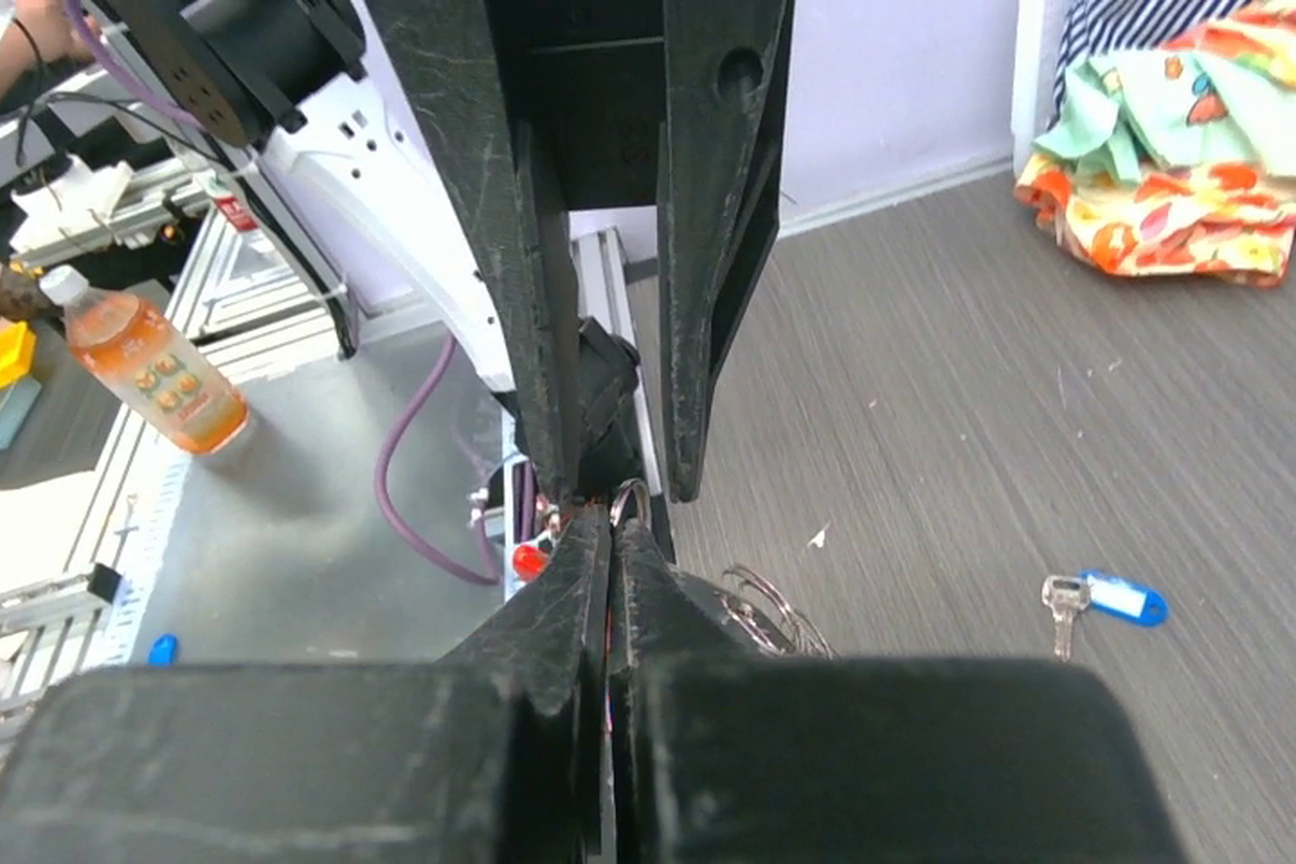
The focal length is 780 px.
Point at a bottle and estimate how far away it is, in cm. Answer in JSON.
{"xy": [128, 346], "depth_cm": 66.5}
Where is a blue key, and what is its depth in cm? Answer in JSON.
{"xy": [1131, 602], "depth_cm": 44.2}
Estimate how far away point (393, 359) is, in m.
0.779
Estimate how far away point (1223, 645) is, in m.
0.420
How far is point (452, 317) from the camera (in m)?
0.473
